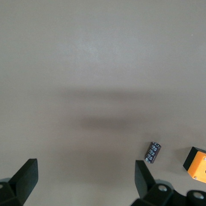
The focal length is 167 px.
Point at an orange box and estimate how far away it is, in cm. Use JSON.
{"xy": [205, 166], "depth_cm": 48.0}
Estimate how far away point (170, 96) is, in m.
0.502
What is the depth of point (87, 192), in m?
0.582
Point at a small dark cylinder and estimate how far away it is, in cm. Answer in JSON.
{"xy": [154, 152], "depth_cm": 51.0}
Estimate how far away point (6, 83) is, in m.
0.512
